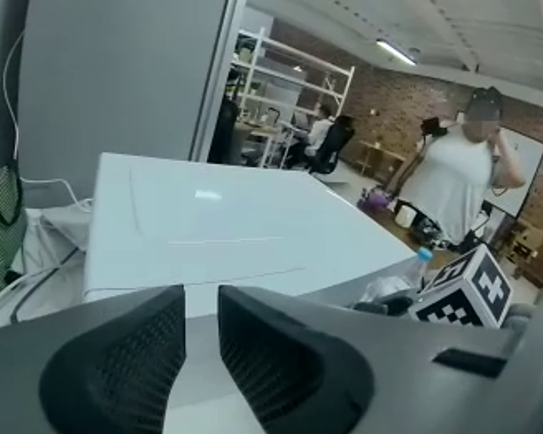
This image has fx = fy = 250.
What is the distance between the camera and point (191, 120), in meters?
0.669m
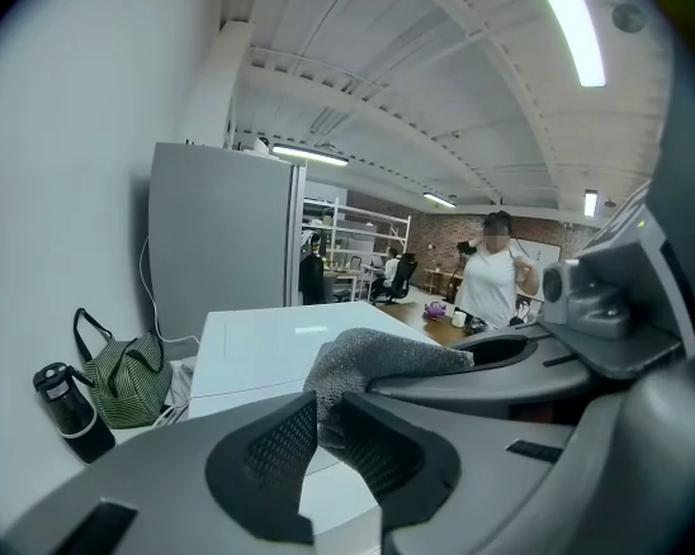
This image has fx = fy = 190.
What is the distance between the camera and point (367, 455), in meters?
0.073m
